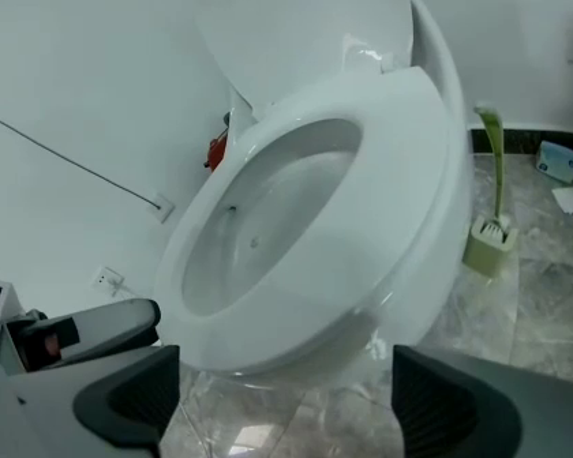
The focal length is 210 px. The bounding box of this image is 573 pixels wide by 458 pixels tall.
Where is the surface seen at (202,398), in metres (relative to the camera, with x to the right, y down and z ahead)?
(-0.283, 0.572, 0.532)

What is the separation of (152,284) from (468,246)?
0.995 meters

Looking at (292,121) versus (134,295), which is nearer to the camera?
(292,121)

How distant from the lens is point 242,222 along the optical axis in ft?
1.289

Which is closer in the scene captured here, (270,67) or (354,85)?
(354,85)

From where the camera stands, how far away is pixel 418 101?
0.161 m

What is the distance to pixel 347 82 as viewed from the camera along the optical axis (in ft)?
0.840

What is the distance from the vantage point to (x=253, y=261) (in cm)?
35.1

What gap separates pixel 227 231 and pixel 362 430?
1.632 ft

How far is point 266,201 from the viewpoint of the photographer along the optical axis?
40.8 cm

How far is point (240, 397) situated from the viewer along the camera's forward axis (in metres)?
0.480

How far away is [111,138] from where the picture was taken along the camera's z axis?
1.861 feet

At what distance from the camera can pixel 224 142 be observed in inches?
23.65

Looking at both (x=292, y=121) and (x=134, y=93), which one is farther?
(x=134, y=93)

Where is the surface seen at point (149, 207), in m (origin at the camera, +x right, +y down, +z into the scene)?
(-0.515, -0.088, 0.690)

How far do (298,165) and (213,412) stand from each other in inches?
29.52

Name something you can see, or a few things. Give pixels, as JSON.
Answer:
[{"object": "green toilet brush", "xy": [490, 222]}, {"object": "seat", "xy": [397, 209]}]

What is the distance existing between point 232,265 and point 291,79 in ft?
1.141
